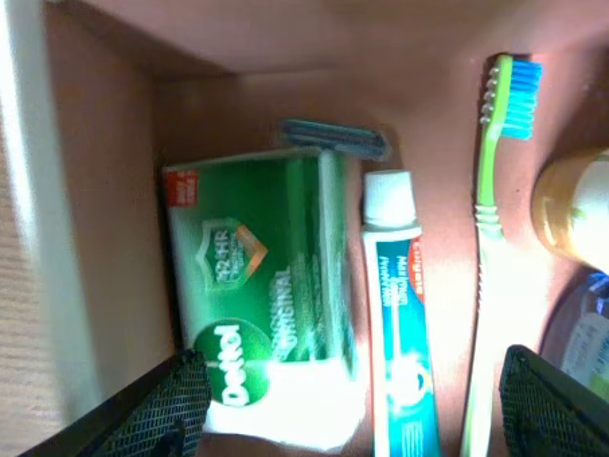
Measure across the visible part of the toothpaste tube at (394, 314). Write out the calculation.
True size ≈ 2.1 cm
Opposite edges: (370, 317), (423, 312)
Size in the image = √((423 − 370)² + (317 − 312)²) = 53 px
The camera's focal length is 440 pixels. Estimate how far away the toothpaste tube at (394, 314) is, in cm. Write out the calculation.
Distance = focal length × true size ÷ size in the image = 440 × 2.1 ÷ 53 = 17.4 cm
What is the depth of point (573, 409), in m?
0.07
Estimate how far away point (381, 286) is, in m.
0.17
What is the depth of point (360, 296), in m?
0.17
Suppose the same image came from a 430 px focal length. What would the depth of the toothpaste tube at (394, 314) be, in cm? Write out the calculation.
Distance = focal length × true size ÷ size in the image = 430 × 2.1 ÷ 53 = 17.0 cm
